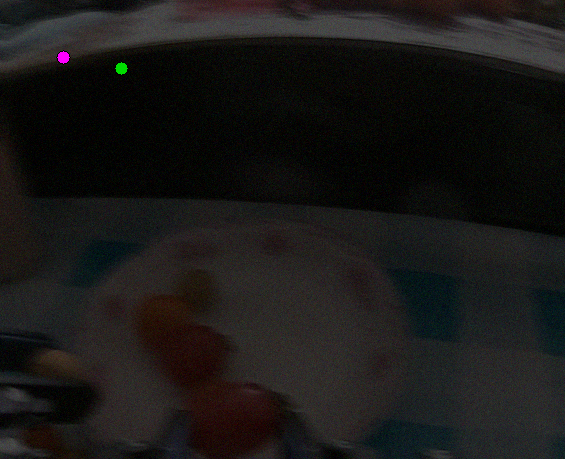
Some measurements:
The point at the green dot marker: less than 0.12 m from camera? no
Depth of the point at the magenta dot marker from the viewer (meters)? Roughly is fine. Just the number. 0.30
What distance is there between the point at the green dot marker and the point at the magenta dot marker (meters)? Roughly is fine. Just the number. 0.05
